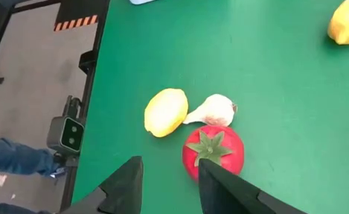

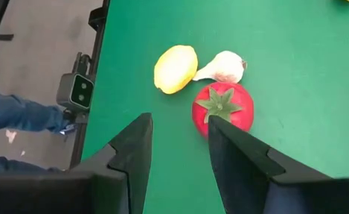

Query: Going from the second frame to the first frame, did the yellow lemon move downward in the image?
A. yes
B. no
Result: A. yes
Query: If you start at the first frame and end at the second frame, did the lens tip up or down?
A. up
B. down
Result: B. down
